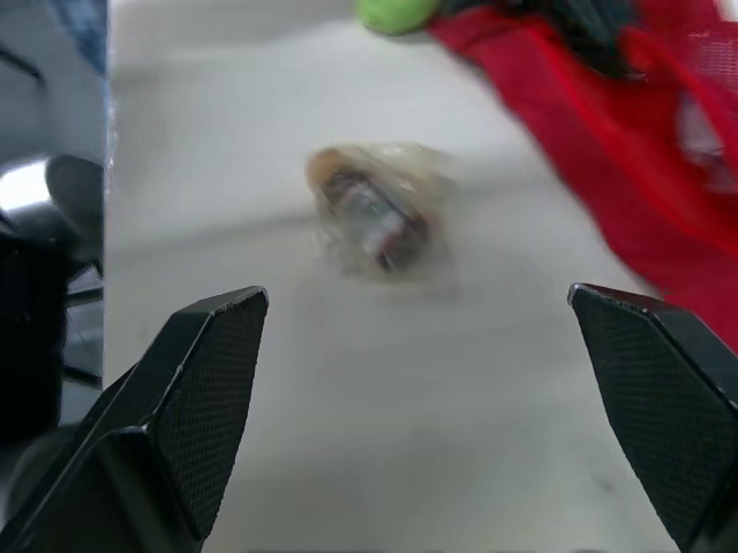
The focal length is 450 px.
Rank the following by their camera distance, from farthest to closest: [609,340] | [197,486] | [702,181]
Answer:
1. [702,181]
2. [609,340]
3. [197,486]

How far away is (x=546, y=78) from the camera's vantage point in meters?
0.230

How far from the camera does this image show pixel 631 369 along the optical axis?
0.259 feet

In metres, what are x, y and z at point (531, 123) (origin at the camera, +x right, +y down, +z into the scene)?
(0.081, -0.076, 0.227)

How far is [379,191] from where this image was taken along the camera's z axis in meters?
0.215

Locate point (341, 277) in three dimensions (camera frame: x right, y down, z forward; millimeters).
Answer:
(-12, 1, 192)

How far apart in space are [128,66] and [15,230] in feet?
0.587

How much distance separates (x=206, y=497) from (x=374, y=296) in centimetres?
12.4

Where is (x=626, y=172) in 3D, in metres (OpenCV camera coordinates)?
(0.113, -0.045, 0.199)

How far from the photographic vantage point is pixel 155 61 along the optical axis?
274 millimetres

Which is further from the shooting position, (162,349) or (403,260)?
(403,260)

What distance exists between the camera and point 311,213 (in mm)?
209

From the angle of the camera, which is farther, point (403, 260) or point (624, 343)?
point (403, 260)

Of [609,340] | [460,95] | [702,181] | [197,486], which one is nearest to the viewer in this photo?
[197,486]

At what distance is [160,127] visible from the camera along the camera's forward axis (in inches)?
9.62

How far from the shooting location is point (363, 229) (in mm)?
204

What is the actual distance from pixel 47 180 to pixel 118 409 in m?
0.386

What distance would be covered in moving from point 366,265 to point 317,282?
22mm

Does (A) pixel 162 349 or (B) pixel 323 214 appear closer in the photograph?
(A) pixel 162 349

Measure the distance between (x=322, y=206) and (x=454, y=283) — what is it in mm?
71

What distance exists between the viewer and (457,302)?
185mm

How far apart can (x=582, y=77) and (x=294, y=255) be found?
16.5cm

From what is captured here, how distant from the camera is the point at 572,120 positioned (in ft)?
0.708
